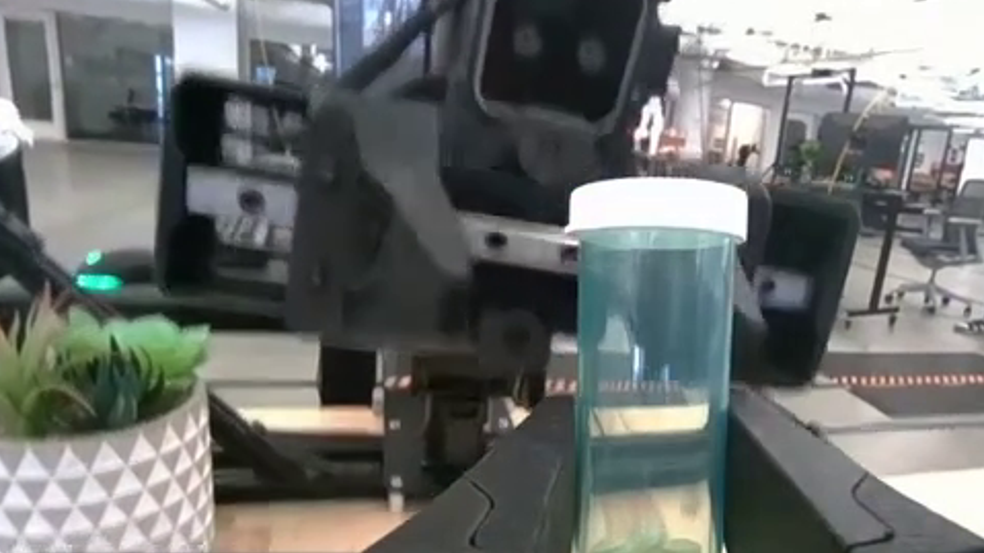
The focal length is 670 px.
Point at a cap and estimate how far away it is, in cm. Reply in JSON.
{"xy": [695, 204], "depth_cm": 9.3}
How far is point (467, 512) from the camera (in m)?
0.066
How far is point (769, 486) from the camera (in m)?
0.078
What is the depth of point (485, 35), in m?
0.185
